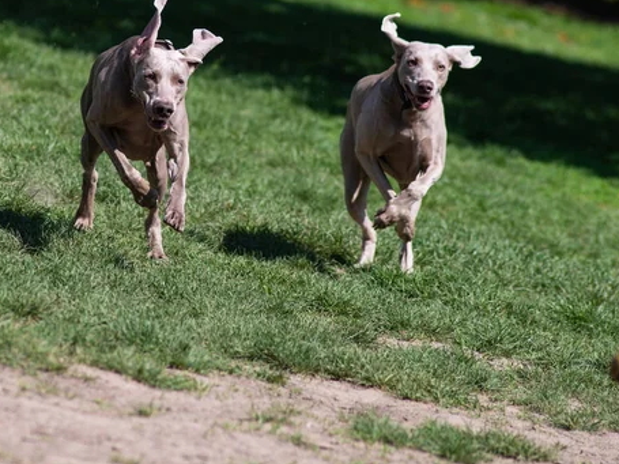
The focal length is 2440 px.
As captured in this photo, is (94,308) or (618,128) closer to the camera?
(94,308)

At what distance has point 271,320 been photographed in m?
14.7

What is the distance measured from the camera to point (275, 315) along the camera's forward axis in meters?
15.1

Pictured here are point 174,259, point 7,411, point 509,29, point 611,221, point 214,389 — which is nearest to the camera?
point 7,411

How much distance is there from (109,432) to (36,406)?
450 mm

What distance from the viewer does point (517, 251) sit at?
21055 mm

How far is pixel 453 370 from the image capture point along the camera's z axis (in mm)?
14430

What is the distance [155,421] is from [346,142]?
8.32 m

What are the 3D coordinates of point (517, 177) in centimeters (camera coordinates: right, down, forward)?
(241, -63, 2825)

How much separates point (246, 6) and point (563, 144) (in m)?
7.43

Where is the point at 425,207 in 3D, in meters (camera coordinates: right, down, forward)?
(1.13, -0.24, 23.91)

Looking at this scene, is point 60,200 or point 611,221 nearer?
point 60,200

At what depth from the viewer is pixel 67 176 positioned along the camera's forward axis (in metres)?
19.1

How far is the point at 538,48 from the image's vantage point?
4440 centimetres

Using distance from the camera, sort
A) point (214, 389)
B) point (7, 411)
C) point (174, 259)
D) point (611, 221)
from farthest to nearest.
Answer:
point (611, 221) → point (174, 259) → point (214, 389) → point (7, 411)

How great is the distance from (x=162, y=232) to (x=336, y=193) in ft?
16.2

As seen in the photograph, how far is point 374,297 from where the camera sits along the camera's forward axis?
659 inches

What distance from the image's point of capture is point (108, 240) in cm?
1643

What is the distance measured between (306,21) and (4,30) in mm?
10817

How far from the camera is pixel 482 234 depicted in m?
22.1

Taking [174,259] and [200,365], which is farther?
[174,259]

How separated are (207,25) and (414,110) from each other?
17.2 meters

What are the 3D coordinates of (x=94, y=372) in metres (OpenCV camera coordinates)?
(-1.05, 0.68, 11.91)
